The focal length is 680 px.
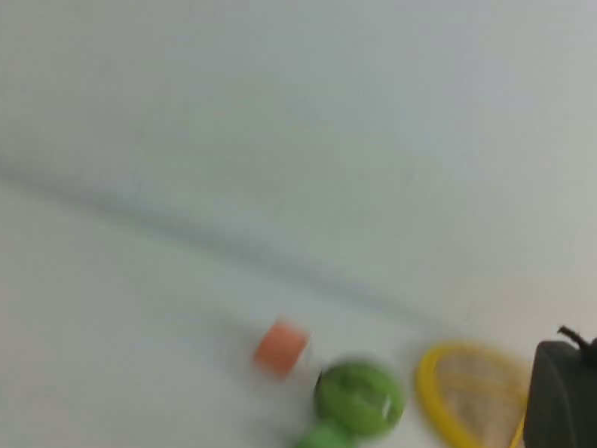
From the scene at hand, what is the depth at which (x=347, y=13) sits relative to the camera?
62.4 cm

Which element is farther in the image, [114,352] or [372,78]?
[372,78]

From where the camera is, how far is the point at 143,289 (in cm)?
65.5

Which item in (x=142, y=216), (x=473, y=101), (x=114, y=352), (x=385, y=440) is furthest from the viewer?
(x=142, y=216)

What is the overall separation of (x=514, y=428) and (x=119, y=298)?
391mm

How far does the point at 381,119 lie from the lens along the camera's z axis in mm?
677

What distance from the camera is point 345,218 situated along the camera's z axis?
0.736m

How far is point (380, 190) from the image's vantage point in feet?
2.356

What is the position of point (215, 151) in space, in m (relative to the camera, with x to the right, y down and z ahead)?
(-0.085, -0.074, 0.700)

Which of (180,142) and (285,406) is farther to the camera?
(180,142)

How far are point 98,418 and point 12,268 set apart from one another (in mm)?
177

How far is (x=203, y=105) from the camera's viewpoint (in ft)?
2.210

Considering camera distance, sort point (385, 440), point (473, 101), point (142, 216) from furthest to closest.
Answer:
point (142, 216)
point (473, 101)
point (385, 440)

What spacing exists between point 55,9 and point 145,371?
33.7 centimetres

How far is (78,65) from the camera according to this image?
0.655 m

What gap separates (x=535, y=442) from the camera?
4.35 inches

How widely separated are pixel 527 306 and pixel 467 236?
123 millimetres

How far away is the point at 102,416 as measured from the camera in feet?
1.652

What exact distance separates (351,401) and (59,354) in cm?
23.1

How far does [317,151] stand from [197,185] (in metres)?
0.132

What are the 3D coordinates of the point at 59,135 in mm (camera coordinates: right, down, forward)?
(-241, -90, 694)

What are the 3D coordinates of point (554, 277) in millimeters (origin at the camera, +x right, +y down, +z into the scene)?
(290, 60, 768)

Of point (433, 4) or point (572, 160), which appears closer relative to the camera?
point (433, 4)
